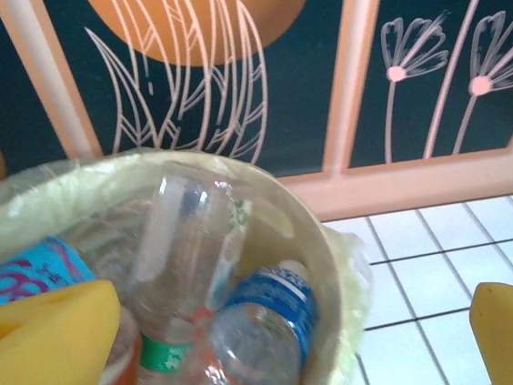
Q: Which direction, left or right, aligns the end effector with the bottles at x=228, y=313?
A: My answer: left.
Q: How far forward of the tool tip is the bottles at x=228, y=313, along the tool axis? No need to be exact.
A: 9 cm from the fingertips.
